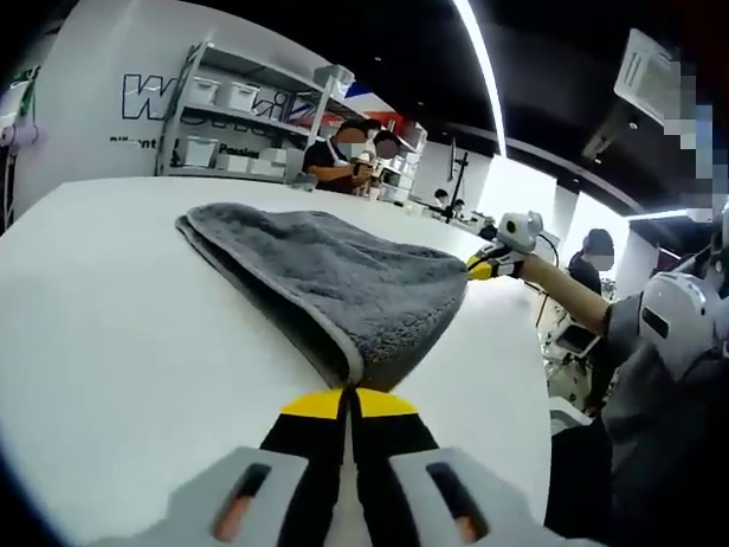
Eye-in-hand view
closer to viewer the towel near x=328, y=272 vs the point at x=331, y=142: towel near x=328, y=272
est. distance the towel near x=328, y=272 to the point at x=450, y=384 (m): 0.14
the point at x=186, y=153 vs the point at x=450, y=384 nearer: point at x=450, y=384
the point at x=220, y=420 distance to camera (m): 0.09
